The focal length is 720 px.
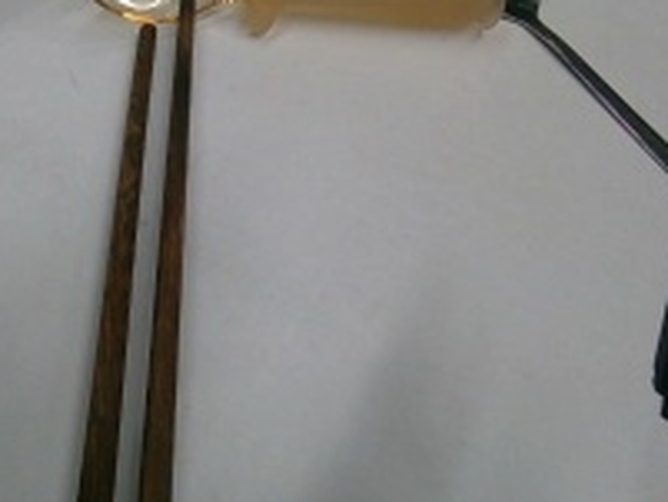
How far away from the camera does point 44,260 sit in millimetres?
152

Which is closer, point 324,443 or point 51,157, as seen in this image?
point 324,443

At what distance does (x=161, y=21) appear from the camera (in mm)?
204

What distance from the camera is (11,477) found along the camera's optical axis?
0.415ft

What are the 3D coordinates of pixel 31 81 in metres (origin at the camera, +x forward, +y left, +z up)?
(0.180, 0.080, 0.045)

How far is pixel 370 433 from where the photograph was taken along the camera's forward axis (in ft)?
0.488

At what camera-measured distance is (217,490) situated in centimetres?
13.5

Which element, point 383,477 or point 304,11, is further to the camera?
point 304,11

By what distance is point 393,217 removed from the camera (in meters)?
0.183

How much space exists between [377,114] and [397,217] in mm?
36

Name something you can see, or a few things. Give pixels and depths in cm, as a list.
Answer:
- silver spoon [619, 118]: 22.4 cm

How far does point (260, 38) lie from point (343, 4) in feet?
0.089

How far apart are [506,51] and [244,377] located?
0.142 metres

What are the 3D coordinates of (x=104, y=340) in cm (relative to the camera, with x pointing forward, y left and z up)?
(14.3, 4.7, -1.8)

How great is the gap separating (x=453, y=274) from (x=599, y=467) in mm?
50

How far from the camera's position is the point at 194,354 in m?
0.149

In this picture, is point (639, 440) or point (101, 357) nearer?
point (101, 357)

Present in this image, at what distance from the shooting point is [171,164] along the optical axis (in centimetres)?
17.3
